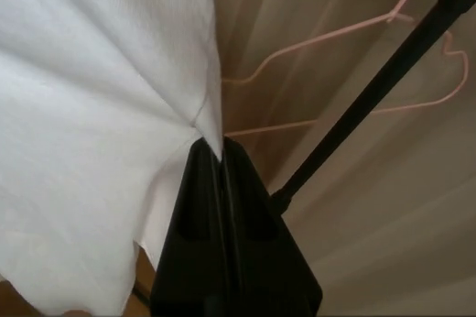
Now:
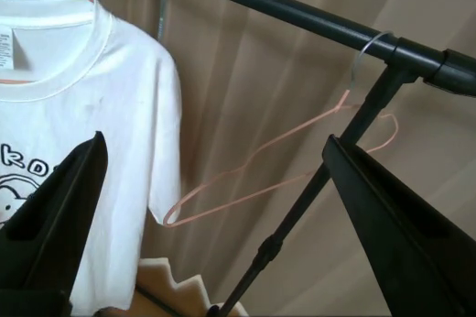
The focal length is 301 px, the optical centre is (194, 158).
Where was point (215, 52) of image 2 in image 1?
out of view
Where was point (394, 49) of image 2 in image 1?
out of view
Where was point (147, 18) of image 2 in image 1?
out of view
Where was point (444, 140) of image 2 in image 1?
out of view
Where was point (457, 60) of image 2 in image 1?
out of view
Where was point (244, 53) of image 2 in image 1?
out of view
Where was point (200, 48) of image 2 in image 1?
out of view
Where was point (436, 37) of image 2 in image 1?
out of view
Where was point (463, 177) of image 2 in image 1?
out of view
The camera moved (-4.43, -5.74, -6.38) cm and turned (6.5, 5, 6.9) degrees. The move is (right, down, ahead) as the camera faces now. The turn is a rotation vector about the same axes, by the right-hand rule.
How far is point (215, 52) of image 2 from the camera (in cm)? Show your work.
Match in image 1: out of view, so can't triangulate
Depth by eye ≈ 62.8 cm
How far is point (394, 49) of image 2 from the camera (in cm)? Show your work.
Match in image 1: out of view, so can't triangulate
Depth by eye ≈ 28.3 cm
